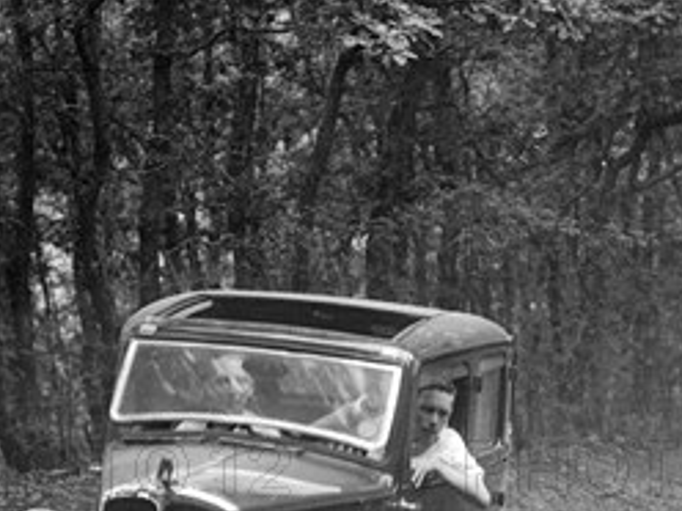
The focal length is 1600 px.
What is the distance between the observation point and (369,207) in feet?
48.6

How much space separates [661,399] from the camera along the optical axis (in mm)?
21203

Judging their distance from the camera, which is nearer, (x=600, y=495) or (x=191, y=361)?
(x=191, y=361)

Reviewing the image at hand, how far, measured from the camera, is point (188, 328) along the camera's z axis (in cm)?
740

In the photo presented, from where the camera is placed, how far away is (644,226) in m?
21.1

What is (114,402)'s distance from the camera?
7.32 metres

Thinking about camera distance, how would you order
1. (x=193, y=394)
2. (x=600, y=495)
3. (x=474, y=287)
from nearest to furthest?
(x=193, y=394) < (x=600, y=495) < (x=474, y=287)

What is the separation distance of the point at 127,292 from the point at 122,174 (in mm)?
2231

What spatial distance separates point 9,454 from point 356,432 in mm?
8339

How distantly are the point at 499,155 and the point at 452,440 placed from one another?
990 centimetres

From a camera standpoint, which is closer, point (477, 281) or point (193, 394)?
point (193, 394)

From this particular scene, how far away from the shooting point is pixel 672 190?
896 inches

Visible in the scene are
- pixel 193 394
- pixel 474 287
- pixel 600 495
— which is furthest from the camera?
pixel 474 287

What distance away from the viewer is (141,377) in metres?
7.34

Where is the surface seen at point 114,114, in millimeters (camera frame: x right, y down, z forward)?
(-2167, -1354, 15324)

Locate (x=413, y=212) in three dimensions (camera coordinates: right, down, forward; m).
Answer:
(0.65, -0.38, 14.75)

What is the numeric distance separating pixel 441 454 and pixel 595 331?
1269cm

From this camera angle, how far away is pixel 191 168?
14674mm

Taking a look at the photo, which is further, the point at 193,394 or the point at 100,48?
the point at 100,48

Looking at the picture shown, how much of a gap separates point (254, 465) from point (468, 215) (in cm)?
847

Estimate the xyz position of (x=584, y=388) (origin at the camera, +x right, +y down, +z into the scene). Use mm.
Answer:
(2981, 1652, 20037)

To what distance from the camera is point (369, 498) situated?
6798mm

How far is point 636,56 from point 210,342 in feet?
37.0
